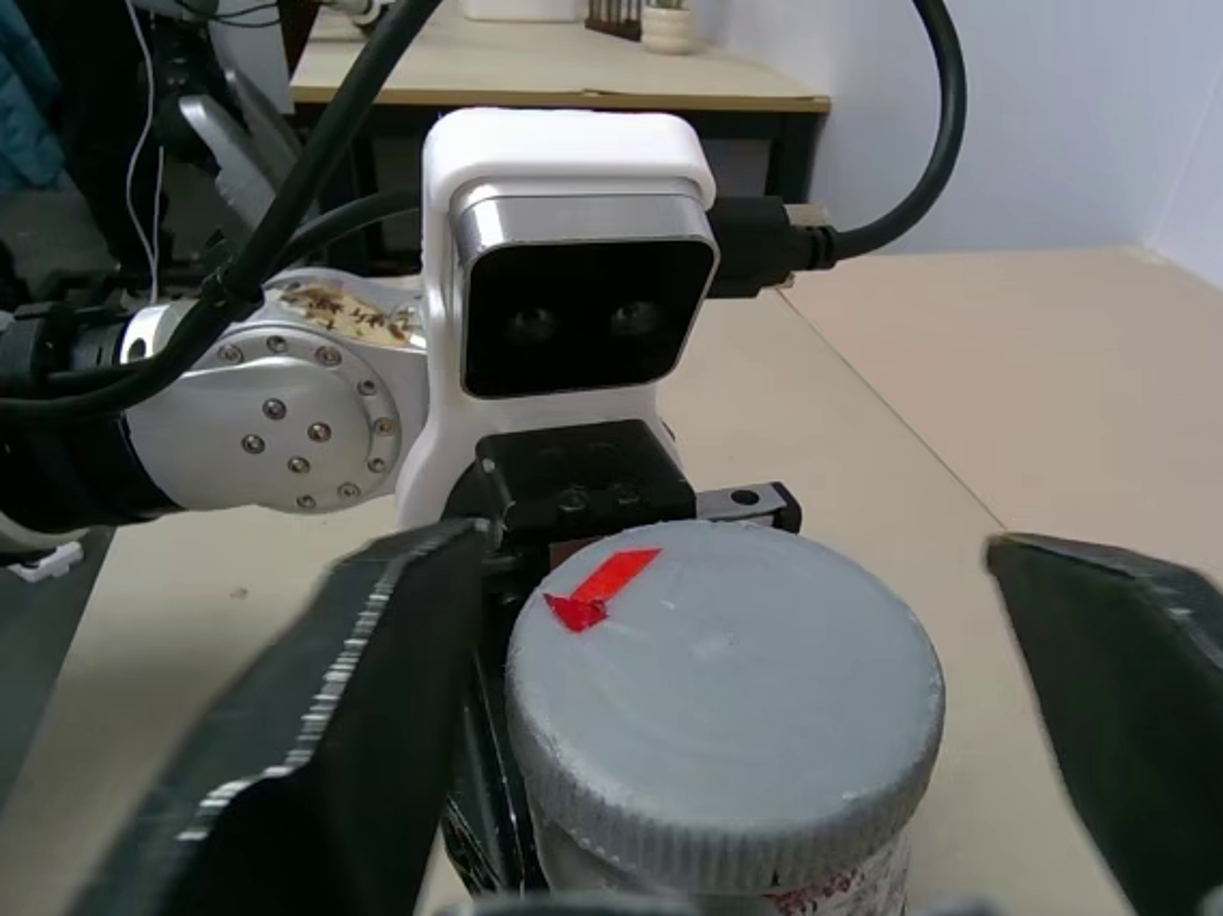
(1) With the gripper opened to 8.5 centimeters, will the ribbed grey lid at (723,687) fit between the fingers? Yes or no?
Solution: yes
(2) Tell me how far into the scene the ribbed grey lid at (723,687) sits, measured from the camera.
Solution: 8.8 centimeters
